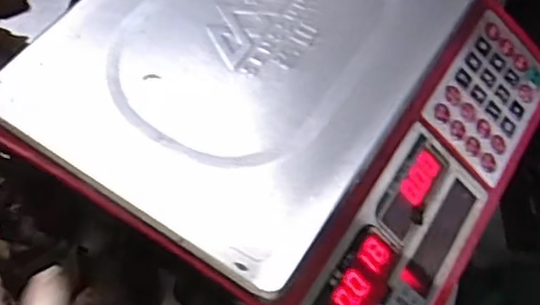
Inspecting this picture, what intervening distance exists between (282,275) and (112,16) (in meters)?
0.203

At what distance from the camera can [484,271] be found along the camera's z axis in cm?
55.1

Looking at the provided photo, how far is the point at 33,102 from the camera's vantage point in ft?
1.312

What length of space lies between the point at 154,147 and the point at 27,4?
0.856ft

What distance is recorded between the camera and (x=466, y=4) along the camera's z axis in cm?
45.6

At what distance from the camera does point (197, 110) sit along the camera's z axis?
40.6 cm

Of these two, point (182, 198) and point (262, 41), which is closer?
point (182, 198)

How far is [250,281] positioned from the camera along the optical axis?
0.353m

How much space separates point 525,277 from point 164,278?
0.971ft

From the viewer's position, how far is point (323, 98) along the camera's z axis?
1.337ft

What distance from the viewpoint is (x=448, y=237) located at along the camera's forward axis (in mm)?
443

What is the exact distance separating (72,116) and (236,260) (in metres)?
0.135

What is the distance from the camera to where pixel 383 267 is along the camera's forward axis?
0.413 meters

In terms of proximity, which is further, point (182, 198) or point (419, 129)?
point (419, 129)

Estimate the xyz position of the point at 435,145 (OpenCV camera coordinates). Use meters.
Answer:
(0.114, -0.005, 0.445)

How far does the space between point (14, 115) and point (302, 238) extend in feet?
0.614

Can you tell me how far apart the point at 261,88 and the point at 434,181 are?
13.5 cm

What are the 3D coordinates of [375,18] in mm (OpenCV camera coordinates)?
(73, -92, 442)

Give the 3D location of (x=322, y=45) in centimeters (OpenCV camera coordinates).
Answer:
(3.5, -7.0, 42.4)

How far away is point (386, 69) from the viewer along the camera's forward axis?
1.385ft
